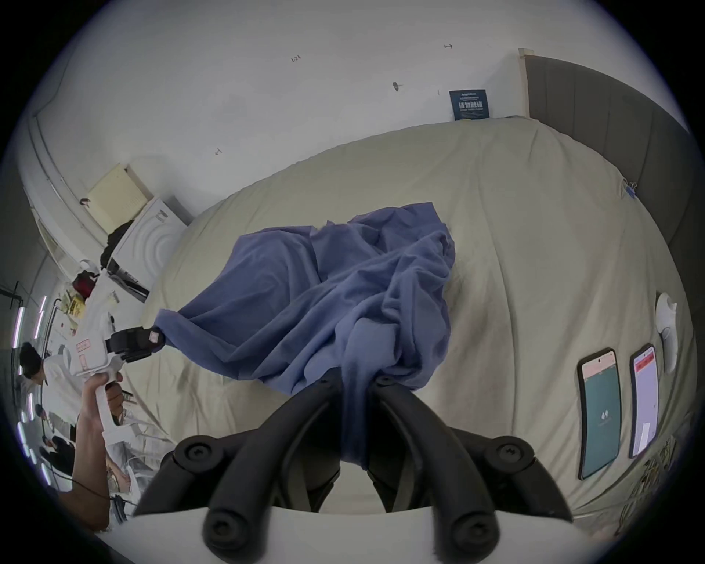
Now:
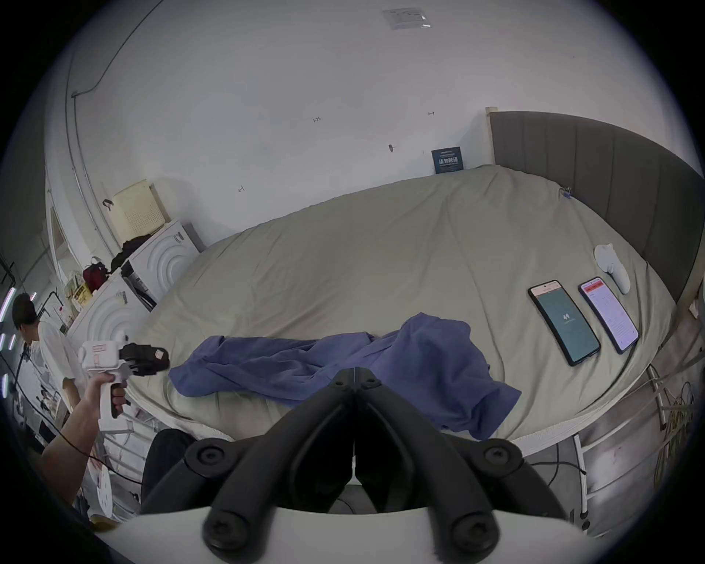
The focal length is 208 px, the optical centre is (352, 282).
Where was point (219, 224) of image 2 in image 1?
[203, 192]
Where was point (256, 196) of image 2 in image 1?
[237, 157]
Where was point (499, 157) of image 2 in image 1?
[536, 111]
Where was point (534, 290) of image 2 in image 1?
[586, 367]
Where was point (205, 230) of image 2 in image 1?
[190, 200]
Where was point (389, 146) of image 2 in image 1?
[393, 84]
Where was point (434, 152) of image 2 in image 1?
[452, 93]
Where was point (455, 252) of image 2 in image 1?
[491, 271]
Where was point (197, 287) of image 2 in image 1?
[178, 280]
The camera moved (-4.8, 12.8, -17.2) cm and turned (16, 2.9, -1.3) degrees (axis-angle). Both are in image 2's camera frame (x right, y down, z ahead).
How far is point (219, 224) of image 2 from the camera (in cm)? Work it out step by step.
In image 1: (203, 192)
Lens distortion: too large to triangulate
Estimated depth ~ 135.3 cm
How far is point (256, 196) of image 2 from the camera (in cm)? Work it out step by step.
In image 1: (237, 157)
Lens distortion: too large to triangulate
Estimated depth ~ 121.0 cm
